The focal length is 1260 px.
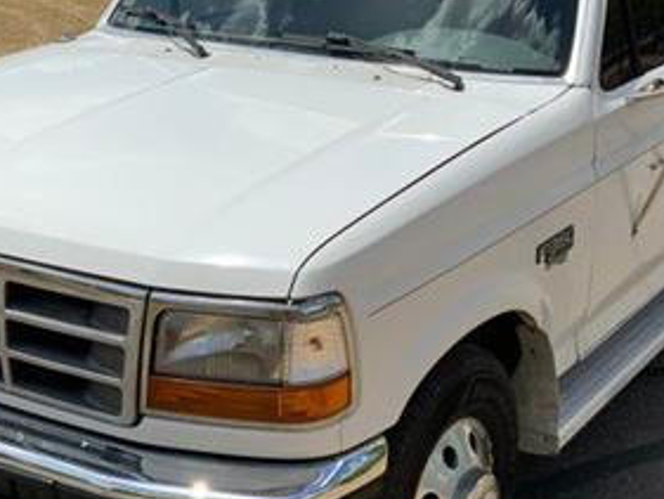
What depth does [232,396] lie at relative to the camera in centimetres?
264

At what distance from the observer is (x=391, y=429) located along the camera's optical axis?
2868 millimetres

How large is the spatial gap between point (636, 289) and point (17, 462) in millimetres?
2138

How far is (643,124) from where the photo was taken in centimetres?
388

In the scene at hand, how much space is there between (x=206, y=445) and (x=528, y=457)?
77.2 inches

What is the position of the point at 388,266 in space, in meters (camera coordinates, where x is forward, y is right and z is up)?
(2.73, 0.12, -0.04)

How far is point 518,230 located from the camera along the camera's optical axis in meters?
3.20

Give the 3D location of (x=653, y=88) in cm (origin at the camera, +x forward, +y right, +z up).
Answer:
(383, 96, 48)

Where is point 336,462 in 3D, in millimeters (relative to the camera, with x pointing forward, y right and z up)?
(2700, 9, -452)

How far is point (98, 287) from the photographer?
2637 millimetres

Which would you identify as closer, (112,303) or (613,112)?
(112,303)

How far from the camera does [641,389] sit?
4.92 metres

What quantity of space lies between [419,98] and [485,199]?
531 mm

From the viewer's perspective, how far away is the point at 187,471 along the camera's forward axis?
2.68 metres

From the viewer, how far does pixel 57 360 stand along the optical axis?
2.75 metres

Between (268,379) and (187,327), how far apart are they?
0.20 m

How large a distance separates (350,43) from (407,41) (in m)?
0.17

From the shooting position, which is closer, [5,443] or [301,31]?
[5,443]

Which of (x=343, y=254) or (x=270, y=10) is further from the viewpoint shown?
(x=270, y=10)

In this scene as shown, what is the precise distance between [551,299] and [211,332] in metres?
1.16

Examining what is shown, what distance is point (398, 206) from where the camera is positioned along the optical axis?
279 cm
